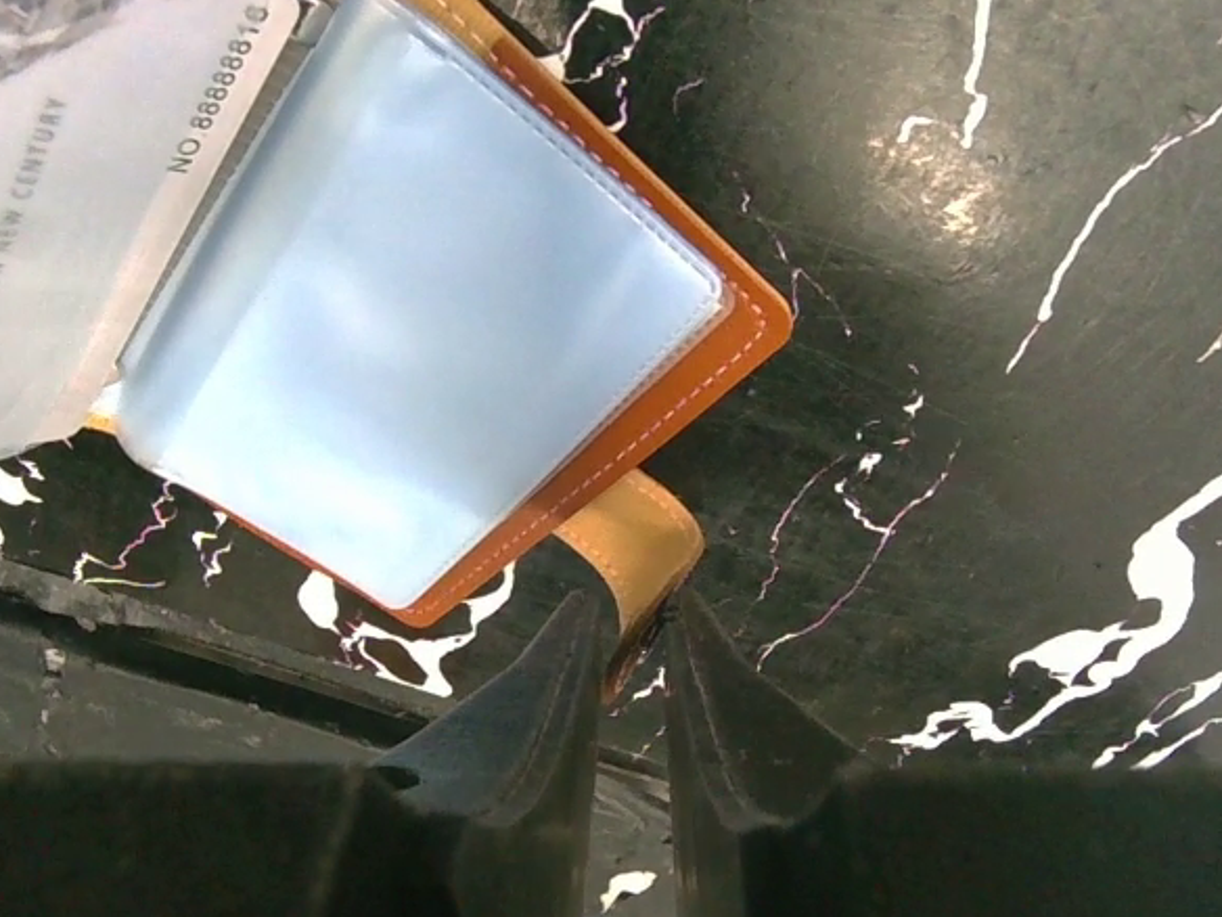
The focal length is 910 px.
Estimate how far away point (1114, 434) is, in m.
0.154
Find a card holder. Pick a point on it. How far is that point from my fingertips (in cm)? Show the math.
Where the fingertips would meet: pixel (630, 607), depth ≈ 14.9 cm
Card holder: pixel (453, 319), depth ≈ 13.1 cm
Ahead = object depth - fingertip depth = 13.1 - 14.9 = -1.8 cm
Right of the fingertips ≈ -2.5 cm
Down from the fingertips ≈ -4.4 cm
Straight-line distance = √(ahead² + right² + down²) = √((-1.8)² + (-2.5)² + (-4.4)²) = 5.4 cm
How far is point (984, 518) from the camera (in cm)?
16.8
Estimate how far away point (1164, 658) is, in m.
0.189
